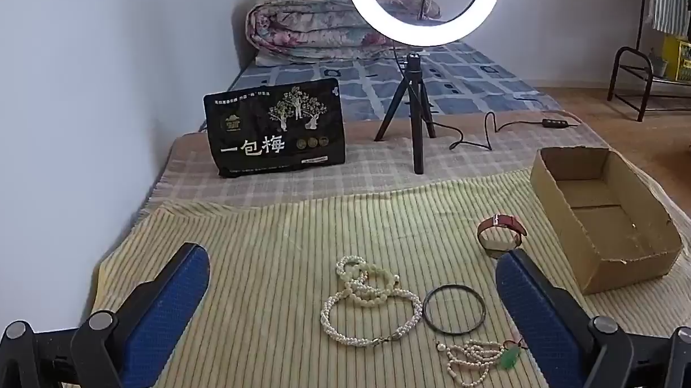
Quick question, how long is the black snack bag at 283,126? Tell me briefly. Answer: Maybe 9.2 inches.
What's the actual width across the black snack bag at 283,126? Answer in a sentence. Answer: It measures about 5.7 inches.
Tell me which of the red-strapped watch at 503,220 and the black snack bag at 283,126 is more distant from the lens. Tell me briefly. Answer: The black snack bag, by depth.
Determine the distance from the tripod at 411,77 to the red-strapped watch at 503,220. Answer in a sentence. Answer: That's roughly 11.9 inches.
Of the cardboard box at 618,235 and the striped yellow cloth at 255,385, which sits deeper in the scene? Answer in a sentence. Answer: The cardboard box lies farther out.
